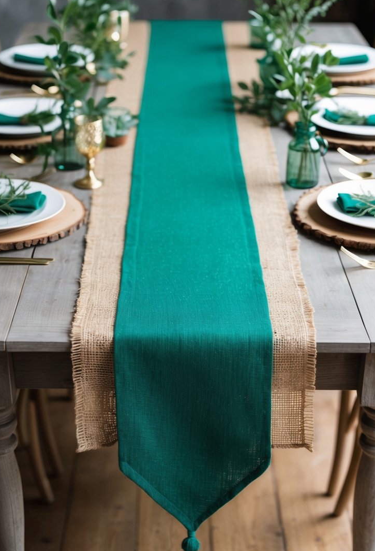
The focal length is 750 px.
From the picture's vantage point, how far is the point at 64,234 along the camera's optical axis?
1.53 metres

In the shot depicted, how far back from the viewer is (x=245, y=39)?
2907mm

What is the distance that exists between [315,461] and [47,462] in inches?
30.7

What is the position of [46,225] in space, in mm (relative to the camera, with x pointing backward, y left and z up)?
(-1541, 291, 104)

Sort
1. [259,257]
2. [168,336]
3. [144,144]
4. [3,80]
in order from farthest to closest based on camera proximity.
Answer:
[3,80] → [144,144] → [259,257] → [168,336]

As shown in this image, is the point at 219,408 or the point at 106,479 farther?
the point at 106,479

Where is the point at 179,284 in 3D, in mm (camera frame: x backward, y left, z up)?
(-1352, 15, -15)

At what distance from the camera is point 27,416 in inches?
76.5

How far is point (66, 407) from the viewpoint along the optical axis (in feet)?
7.88

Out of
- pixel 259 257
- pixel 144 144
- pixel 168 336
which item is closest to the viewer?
pixel 168 336

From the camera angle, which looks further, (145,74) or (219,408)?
(145,74)

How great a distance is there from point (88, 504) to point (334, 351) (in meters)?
1.08

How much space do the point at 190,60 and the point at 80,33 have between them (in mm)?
398

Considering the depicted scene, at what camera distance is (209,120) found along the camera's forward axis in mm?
2149

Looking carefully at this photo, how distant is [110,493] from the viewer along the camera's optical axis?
6.76ft

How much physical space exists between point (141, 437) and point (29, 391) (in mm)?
738

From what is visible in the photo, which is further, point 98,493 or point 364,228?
point 98,493

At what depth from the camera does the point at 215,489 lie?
1.33 meters

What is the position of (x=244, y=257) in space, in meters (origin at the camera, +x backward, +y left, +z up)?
(-1.44, -0.11, 0.03)

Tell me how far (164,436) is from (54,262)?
397mm

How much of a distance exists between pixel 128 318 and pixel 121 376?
0.10 m

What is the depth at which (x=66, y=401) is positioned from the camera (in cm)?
243

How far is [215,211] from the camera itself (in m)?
1.64
